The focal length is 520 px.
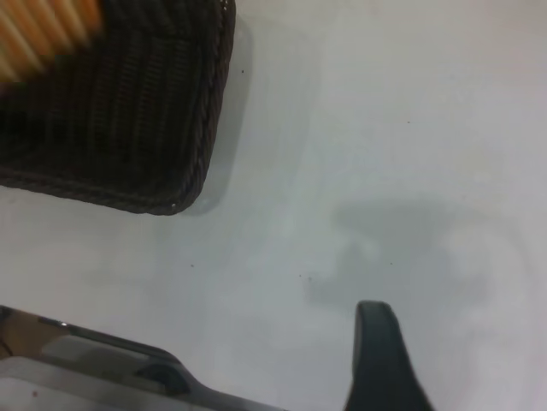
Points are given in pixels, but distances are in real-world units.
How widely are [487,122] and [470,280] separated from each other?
150 mm

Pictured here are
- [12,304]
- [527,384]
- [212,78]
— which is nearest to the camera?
[212,78]

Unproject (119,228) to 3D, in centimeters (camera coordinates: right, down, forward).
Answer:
(-15.1, 1.9, 52.7)

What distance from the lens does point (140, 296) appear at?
0.52m

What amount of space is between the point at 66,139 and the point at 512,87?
43.1 cm

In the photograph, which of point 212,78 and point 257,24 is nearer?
point 212,78

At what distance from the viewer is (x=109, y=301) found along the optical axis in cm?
52.6

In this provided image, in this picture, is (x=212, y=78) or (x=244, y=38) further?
(x=244, y=38)

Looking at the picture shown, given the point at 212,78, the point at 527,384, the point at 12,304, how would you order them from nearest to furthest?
1. the point at 212,78
2. the point at 527,384
3. the point at 12,304

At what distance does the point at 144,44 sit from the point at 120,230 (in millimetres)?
186

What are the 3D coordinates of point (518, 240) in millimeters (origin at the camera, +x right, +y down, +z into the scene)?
(233, 28, 490)

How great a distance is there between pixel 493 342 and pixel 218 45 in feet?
1.20

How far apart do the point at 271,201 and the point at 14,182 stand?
0.23 m

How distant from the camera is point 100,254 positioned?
1.734ft

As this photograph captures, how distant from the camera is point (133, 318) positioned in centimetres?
52.3

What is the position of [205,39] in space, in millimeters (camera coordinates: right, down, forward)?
(-60, -160, 492)

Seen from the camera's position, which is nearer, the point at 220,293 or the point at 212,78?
the point at 212,78

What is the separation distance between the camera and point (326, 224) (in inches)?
19.99

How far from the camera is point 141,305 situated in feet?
1.72

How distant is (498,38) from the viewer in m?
0.50

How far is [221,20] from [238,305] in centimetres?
26.4

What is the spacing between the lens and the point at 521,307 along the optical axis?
48.8 cm

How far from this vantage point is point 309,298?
1.663 ft
